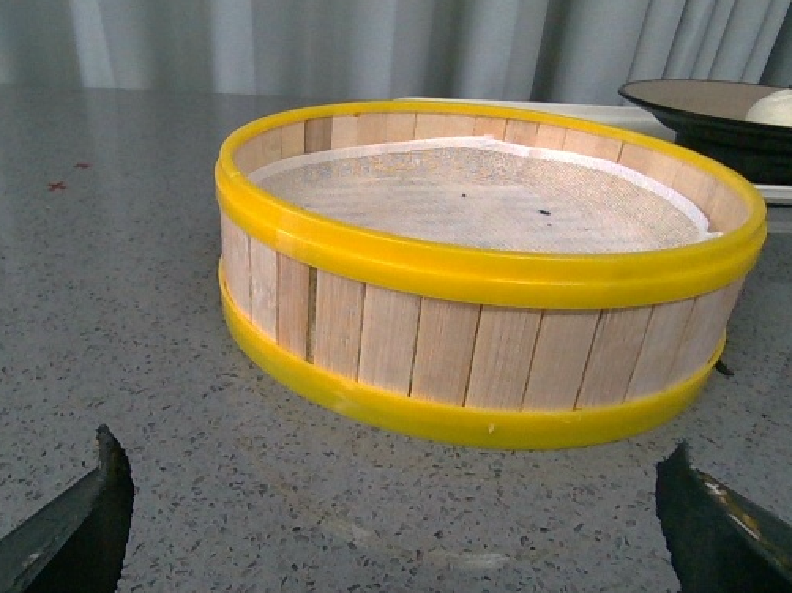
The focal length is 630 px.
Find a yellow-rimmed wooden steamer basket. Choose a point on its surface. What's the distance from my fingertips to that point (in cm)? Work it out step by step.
Where the fingertips would meet: pixel (387, 481), depth ≈ 10.2 cm
Yellow-rimmed wooden steamer basket: pixel (422, 338), depth ≈ 18.9 cm
Ahead = object depth - fingertip depth = 18.9 - 10.2 = 8.7 cm
Right of the fingertips ≈ 1.8 cm
Down from the fingertips ≈ -2.4 cm
Straight-line distance = sqrt(ahead^2 + right^2 + down^2) = sqrt(8.7^2 + 1.8^2 + (-2.4)^2) = 9.2 cm
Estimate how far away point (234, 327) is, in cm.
24.7
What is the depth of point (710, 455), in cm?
20.8
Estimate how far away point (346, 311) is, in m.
0.20
